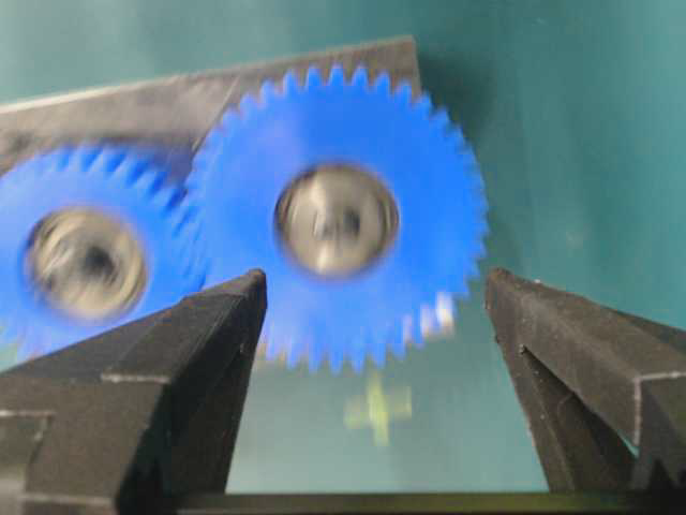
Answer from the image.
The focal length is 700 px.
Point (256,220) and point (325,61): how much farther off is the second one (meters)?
Approx. 0.029 meters.

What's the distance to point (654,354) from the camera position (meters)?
Approx. 0.098 meters.

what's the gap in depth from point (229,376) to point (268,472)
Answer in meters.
Approx. 0.143 meters.

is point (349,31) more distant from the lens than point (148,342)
Yes.

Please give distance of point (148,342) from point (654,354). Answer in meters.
Approx. 0.073 meters.

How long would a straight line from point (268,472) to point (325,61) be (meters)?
Approx. 0.157 meters.

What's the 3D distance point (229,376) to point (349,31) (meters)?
Approx. 0.149 meters.

